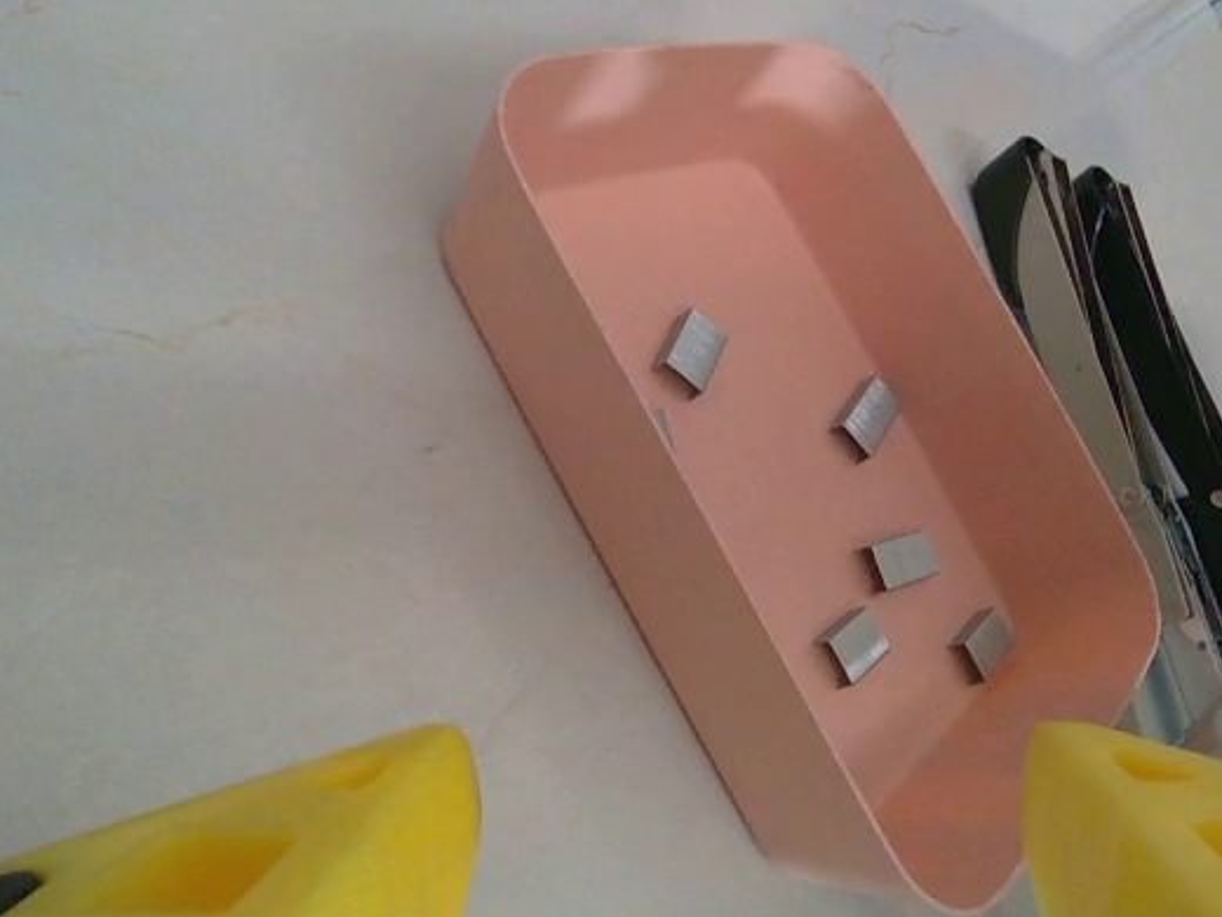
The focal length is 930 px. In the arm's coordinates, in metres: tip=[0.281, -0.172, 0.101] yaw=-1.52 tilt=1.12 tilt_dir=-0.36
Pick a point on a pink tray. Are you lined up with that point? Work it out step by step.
Pink tray: pixel (612, 483)
Going straight down, the gripper lands at: (423, 842)
Gap right in the image ≈ 0.017 m
Gap up in the image ≈ 0.062 m
Image right, in the arm's axes = (cos(yaw), sin(yaw)) = (cos(-1.52), sin(-1.52)) = (0.051, -0.999)
Image up, in the arm's axes = (-sin(yaw), cos(yaw)) = (0.999, 0.051)
Move = gap right · image right + gap up · image up = 0.017 · (0.051, -0.999) + 0.062 · (0.999, 0.051) = (0.063, -0.014) m
Target = tip + move = (0.281, -0.172) + (0.063, -0.014) = (0.344, -0.186) m
Distance to move = √(0.063² + (-0.014)²) = 0.065 m
Lined up (within 0.02 m)? 0.065 ≥ 0.02, so no
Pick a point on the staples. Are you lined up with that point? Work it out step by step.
Staples: pixel (901, 560)
Going straight down, the gripper lands at: (423, 842)
Gap right in the image ≈ 0.113 m
Gap up in the image ≈ 0.073 m
Image right, in the arm's axes = (cos(yaw), sin(yaw)) = (cos(-1.52), sin(-1.52)) = (0.051, -0.999)
Image up, in the arm's axes = (-sin(yaw), cos(yaw)) = (0.999, 0.051)
Move = gap right · image right + gap up · image up = 0.113 · (0.051, -0.999) + 0.073 · (0.999, 0.051) = (0.079, -0.109) m
Target = tip + move = (0.281, -0.172) + (0.079, -0.109) = (0.360, -0.281) m
Distance to move = √(0.079² + (-0.109)²) = 0.135 m
Lined up (within 0.02 m)? 0.135 ≥ 0.02, so no
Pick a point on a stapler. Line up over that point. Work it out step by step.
Stapler: pixel (1169, 382)
Going straight down, the gripper lands at: (423, 842)
Gap right in the image ≈ 0.255 m
Gap up in the image ≈ 0.173 m
Image right, in the arm's axes = (cos(yaw), sin(yaw)) = (cos(-1.52), sin(-1.52)) = (0.051, -0.999)
Image up, in the arm's axes = (-sin(yaw), cos(yaw)) = (0.999, 0.051)
Move = gap right · image right + gap up · image up = 0.255 · (0.051, -0.999) + 0.173 · (0.999, 0.051) = (0.186, -0.246) m
Target = tip + move = (0.281, -0.172) + (0.186, -0.246) = (0.467, -0.418) m
Distance to move = √(0.186² + (-0.246)²) = 0.308 m
Lined up already (within 0.02 m)? 0.308 ≥ 0.02, so no
